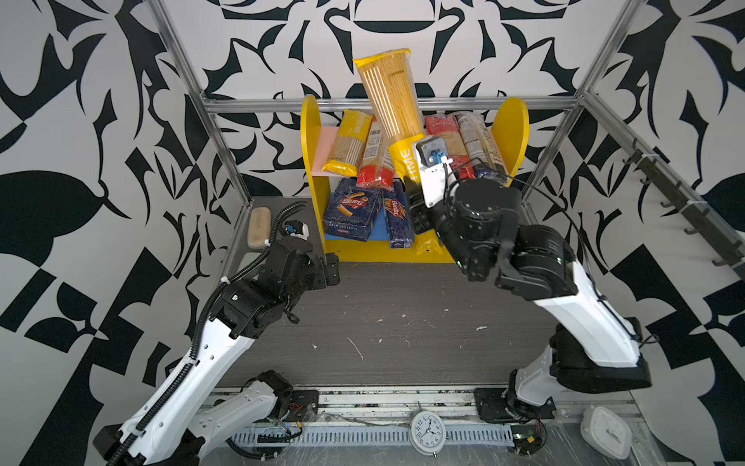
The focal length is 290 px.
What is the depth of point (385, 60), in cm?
45.9
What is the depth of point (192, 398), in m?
0.39
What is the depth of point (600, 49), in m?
0.84
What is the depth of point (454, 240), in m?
0.37
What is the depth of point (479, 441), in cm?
70.8
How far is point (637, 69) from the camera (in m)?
0.78
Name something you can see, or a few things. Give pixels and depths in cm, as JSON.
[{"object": "blue Barilla pasta box", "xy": [350, 209], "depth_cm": 91.3}, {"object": "beige zipper case", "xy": [259, 222], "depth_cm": 109.4}, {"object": "square white clock", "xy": [610, 436], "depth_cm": 68.3}, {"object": "round white alarm clock", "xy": [427, 433], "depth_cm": 68.3}, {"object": "white slotted cable duct", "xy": [382, 436], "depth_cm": 71.2}]
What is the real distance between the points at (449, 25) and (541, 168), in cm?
64.3
